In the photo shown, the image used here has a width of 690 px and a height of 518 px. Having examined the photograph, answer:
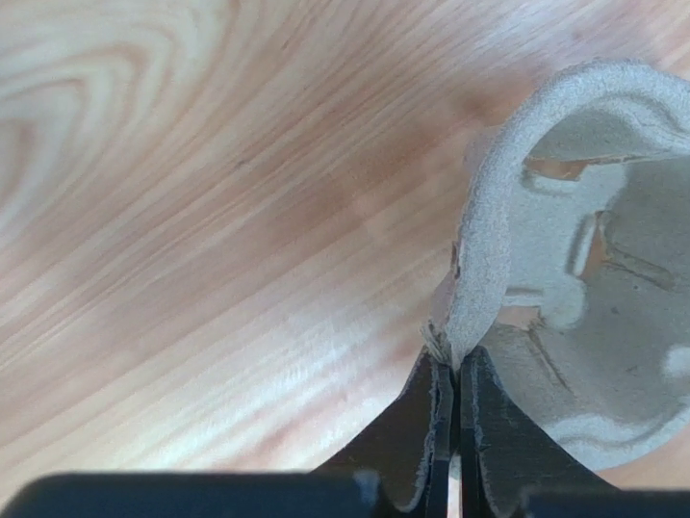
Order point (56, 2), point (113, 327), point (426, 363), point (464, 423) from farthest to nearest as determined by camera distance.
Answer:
point (113, 327) > point (56, 2) > point (426, 363) > point (464, 423)

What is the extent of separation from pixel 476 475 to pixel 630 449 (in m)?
0.09

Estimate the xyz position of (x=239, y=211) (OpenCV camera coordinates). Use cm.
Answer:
(-3.1, -1.4, 20.3)

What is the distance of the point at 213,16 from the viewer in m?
0.19

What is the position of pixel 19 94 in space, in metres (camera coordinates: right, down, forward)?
(-0.086, -0.044, 0.188)

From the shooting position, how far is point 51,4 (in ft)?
0.60

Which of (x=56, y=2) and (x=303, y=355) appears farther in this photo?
(x=303, y=355)

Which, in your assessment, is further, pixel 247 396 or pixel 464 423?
pixel 247 396

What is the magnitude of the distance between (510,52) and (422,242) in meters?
0.07

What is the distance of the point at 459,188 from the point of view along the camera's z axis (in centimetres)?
20.7

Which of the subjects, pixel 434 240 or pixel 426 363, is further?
pixel 434 240

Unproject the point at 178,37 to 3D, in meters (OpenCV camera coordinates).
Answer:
(-0.045, -0.061, 0.186)

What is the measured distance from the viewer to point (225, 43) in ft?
0.62

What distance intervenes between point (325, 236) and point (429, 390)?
104 mm

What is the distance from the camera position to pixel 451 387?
113 millimetres

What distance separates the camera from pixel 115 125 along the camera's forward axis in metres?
0.19

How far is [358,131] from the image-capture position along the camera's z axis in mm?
199

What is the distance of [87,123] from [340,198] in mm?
73

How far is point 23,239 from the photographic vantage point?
7.85 inches

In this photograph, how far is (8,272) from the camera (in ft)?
0.66

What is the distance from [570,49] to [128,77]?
0.13 meters

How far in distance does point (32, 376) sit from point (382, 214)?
0.394 ft

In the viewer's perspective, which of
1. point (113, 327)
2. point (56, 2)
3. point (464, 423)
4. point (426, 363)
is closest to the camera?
point (464, 423)
